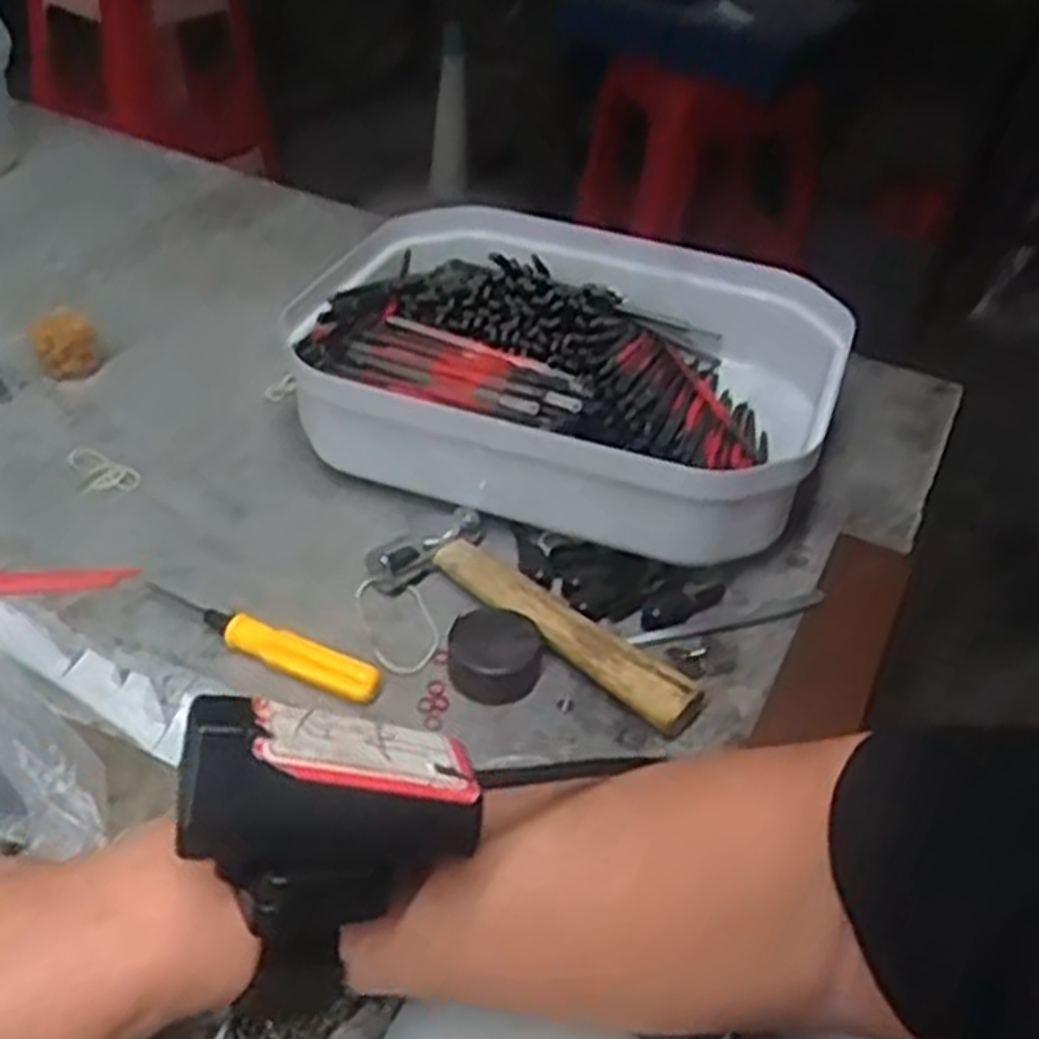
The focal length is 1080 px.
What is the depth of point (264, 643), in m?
0.450
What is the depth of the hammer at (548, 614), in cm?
47.5
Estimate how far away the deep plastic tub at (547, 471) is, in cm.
58.5
